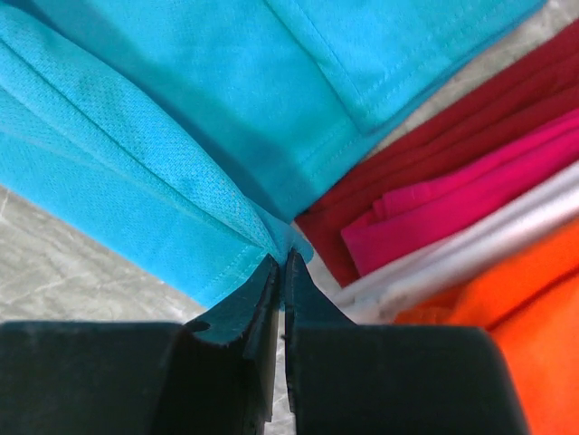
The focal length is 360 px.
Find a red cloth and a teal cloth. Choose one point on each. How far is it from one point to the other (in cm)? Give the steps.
Red cloth: at (412, 217), depth ≈ 15.5 cm
Teal cloth: at (174, 127), depth ≈ 13.7 cm
Gap in the image plane ≈ 10.4 cm
Depth gap = 15.5 - 13.7 = 1.8 cm
Distance = sqrt(gap in the image plane^2 + depth gap^2) = sqrt(10.4^2 + 1.8^2) = 10.6 cm
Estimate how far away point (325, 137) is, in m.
0.163
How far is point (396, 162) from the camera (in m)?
0.165
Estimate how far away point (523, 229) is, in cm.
13.0
